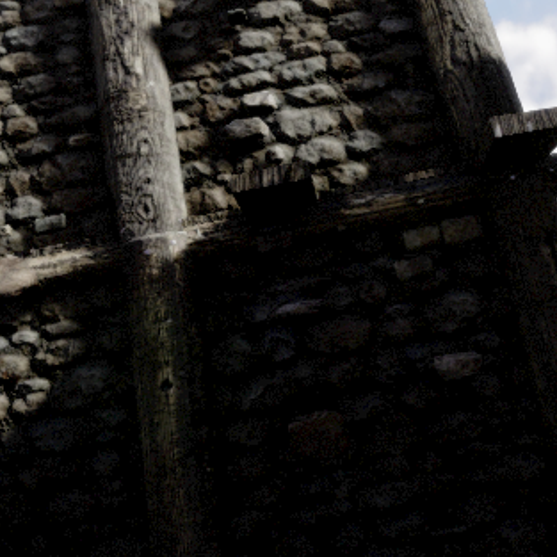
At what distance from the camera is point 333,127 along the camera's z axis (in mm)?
4020

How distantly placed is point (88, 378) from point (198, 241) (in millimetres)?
1127

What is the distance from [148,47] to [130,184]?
108 cm

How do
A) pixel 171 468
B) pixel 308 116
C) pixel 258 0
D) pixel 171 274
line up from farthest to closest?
pixel 258 0 > pixel 308 116 > pixel 171 274 > pixel 171 468

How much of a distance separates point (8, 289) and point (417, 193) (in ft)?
9.09

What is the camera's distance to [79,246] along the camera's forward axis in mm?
4101

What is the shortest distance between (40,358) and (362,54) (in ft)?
10.0

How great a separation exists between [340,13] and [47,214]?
2.57m

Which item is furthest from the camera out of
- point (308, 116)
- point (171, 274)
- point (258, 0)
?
point (258, 0)

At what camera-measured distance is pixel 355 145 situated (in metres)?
3.96

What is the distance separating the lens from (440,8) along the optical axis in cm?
388

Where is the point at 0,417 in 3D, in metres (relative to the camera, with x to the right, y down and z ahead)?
(-1.74, 0.89, 4.02)

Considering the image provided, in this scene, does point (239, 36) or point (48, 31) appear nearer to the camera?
point (239, 36)

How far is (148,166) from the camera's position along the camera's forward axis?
402cm

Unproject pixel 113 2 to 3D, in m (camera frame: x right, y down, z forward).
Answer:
(-1.18, -2.04, 4.38)

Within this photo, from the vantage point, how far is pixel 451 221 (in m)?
3.60

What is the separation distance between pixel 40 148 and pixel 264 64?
5.66ft

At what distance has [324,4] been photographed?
424 cm

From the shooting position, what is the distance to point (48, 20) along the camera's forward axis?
4666mm

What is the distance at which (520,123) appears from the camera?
3.07 meters

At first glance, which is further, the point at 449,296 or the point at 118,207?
the point at 118,207

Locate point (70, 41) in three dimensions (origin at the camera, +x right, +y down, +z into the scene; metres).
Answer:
(-1.54, -1.81, 4.58)

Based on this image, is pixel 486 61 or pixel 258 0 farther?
pixel 258 0
